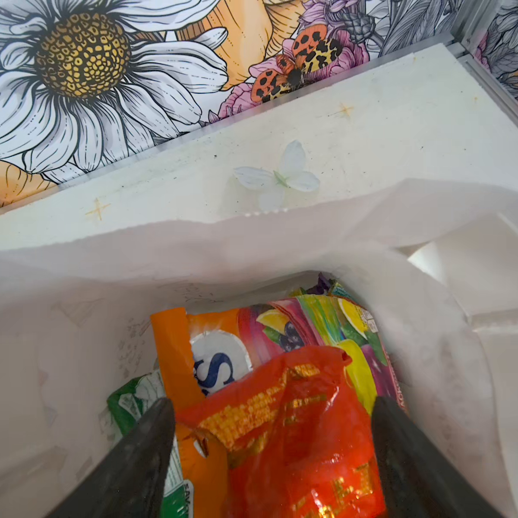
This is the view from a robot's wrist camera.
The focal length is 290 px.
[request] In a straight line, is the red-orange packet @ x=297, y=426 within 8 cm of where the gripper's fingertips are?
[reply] Yes
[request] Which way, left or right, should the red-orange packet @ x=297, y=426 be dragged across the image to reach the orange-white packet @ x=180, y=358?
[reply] Left
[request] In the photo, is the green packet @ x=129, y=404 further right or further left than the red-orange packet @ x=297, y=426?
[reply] Left
